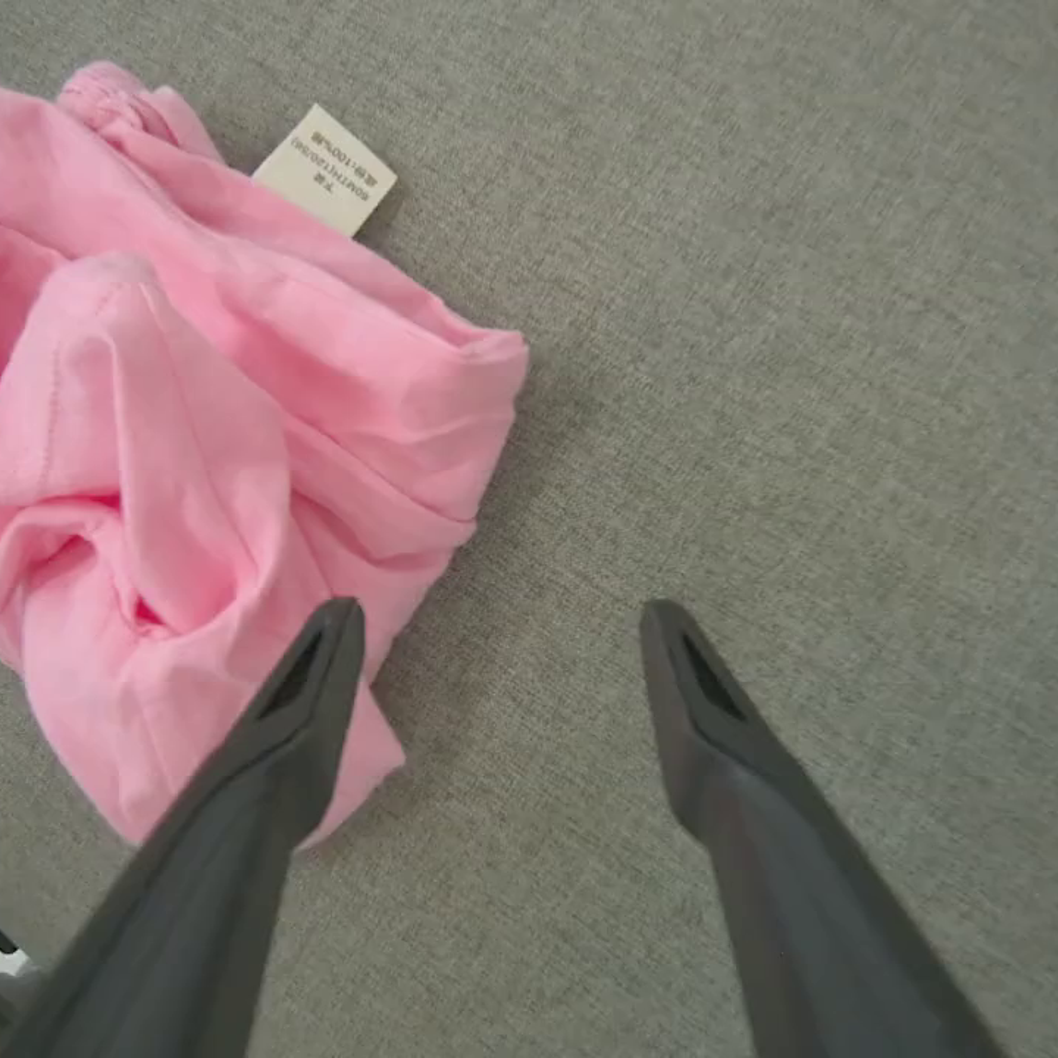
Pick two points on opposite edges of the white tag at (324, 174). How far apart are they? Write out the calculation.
True size: about 2.7 cm
Opposite edges: (284, 141), (370, 212)
Size in pixels = sqrt((370 - 284)^2 + (212 - 141)^2) = 112 px
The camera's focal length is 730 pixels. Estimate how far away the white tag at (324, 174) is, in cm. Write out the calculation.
Distance = focal length * true size / size in pixels = 730 * 2.7 / 112 = 17.6 cm
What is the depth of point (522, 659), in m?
0.181
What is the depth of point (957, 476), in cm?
16.6
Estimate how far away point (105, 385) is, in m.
0.132
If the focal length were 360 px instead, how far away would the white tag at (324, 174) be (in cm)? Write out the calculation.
Distance = focal length * true size / size in pixels = 360 * 2.7 / 112 = 8.7 cm
